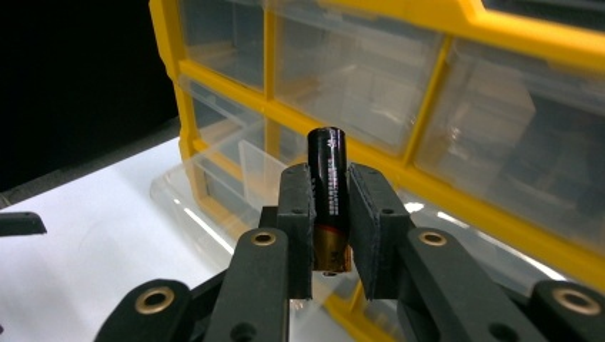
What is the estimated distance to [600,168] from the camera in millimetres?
134

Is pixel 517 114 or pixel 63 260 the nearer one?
pixel 517 114

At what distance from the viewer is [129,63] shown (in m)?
1.239

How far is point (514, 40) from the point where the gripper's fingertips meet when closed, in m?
0.097

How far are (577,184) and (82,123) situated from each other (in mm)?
1498

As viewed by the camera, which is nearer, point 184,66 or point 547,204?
point 547,204

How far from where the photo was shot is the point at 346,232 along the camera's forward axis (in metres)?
0.091

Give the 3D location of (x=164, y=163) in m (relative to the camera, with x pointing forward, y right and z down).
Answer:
(0.514, -0.228, -0.012)

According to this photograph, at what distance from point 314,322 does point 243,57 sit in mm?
273

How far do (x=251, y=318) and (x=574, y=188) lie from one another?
0.544ft

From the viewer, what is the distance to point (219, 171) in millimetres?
241

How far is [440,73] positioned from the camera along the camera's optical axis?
154 millimetres

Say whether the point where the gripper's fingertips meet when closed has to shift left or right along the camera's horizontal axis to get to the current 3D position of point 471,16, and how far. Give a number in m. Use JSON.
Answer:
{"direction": "right", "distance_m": 0.062}

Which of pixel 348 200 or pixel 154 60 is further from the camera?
pixel 154 60

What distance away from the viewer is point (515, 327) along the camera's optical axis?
0.149 ft

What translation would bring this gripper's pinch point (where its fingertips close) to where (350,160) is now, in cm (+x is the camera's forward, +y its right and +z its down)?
(10.5, 2.5, -1.4)

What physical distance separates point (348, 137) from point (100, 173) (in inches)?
17.33

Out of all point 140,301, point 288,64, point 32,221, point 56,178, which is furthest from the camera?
point 56,178

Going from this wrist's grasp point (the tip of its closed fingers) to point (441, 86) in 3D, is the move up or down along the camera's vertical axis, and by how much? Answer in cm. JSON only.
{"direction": "up", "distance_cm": 5.0}

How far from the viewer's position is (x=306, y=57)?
0.212 metres

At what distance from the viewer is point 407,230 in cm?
7.2

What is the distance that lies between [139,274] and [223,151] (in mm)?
226

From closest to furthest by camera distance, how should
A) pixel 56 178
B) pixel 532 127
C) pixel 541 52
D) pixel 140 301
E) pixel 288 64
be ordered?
pixel 140 301, pixel 541 52, pixel 532 127, pixel 288 64, pixel 56 178

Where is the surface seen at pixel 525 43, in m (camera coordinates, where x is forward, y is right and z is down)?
(0.121, 0.088, -0.050)

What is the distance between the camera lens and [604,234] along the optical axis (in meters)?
0.144

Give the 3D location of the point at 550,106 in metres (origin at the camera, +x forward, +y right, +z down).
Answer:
(0.134, 0.108, -0.028)

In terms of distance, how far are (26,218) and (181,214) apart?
0.194 m
